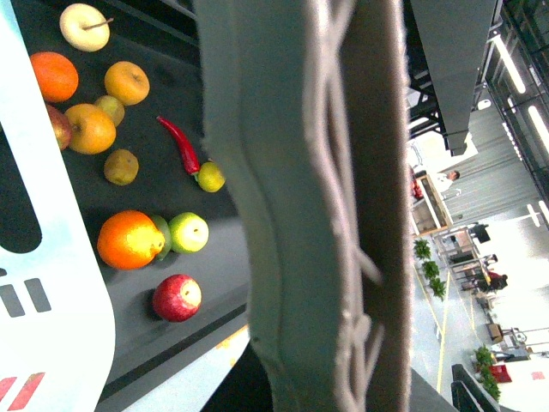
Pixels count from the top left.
1. Sorting items by how far they are from the camera, farthest first, does the lemon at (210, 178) come after the orange fruit at (130, 240)?
no
2. Which is safer from a crop that removes the top part of the photo, the lemon or the orange fruit at (130, 240)?
the orange fruit
3. Would the lemon need a longer hook than the orange fruit at (130, 240) to pull it in to the camera?
yes
